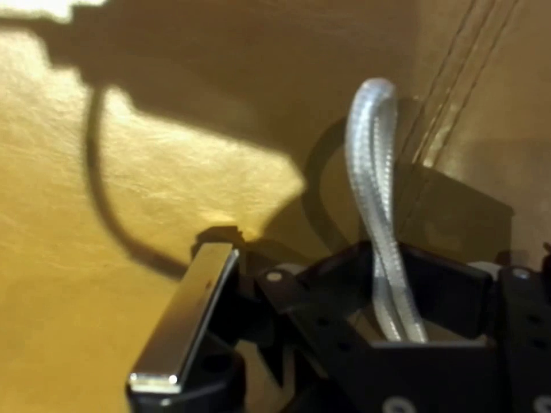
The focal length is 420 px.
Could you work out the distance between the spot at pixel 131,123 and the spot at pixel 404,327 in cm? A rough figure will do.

11 cm

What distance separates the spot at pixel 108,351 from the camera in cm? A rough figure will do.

16 cm

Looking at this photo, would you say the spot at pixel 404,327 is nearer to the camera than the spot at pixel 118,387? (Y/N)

Y

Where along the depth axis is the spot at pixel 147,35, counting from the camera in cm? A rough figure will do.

13 cm

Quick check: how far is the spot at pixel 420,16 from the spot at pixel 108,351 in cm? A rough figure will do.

16 cm

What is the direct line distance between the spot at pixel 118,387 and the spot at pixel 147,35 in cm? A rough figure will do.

13 cm

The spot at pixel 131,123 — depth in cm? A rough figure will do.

14 cm

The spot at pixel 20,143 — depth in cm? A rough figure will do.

14 cm

